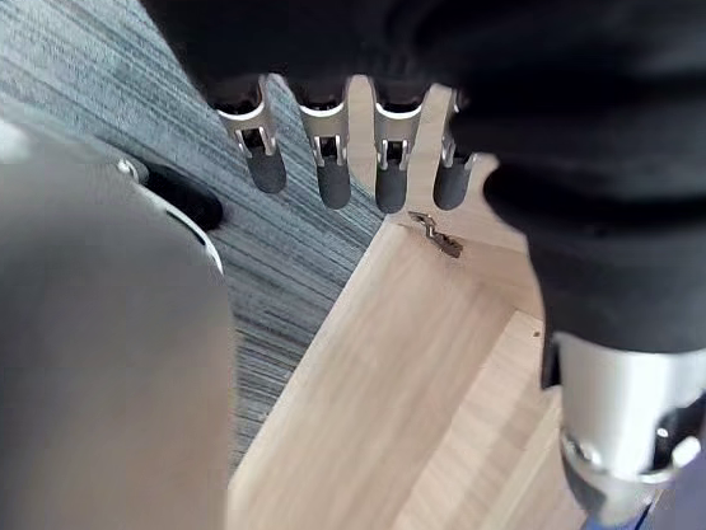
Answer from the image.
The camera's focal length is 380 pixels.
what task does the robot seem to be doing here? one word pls Grasping
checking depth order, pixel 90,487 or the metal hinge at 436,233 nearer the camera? Pixel 90,487
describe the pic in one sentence A wrist-cam view of a black and silver robot hand with grey-tipped fingers over a light wooden box-like structure with a small metal fitting in its corner, next to a grey streaked surface.
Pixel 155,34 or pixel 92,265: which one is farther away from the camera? Pixel 155,34
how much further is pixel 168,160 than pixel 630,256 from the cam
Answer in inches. 20.3 inches
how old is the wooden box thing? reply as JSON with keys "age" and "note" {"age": null, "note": "can't tell the age from a photo"}
